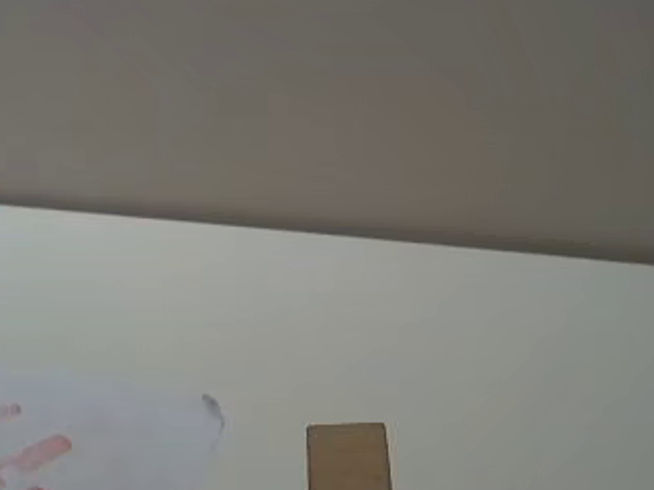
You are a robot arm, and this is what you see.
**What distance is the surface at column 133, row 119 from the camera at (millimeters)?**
451 mm

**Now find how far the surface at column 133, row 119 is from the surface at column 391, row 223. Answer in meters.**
0.153 m

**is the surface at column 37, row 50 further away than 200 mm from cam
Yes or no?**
Yes

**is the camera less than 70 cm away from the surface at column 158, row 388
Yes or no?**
Yes

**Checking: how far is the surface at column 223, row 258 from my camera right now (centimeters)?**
43.9 cm

